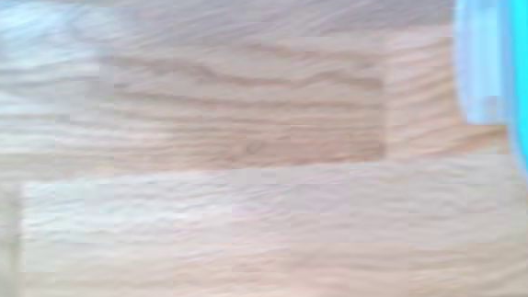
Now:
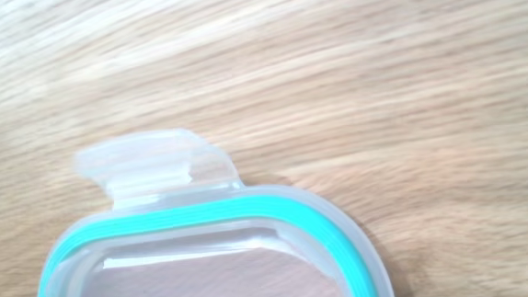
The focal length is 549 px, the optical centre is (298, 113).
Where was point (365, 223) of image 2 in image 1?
out of view
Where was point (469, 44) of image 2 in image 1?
out of view
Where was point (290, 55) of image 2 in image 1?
out of view
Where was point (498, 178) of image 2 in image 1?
out of view
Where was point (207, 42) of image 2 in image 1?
out of view
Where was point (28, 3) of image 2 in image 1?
out of view
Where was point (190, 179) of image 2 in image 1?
out of view
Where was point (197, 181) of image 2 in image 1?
out of view
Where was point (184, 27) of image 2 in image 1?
out of view
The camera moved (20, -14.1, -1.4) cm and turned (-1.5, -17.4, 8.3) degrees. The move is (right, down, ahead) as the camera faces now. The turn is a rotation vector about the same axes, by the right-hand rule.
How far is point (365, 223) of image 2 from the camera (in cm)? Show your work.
Same point in image 1: out of view, so can't triangulate
Estimated depth ≈ 15.5 cm
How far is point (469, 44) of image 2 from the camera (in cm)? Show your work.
Same point in image 1: out of view, so can't triangulate
Estimated depth ≈ 14.4 cm
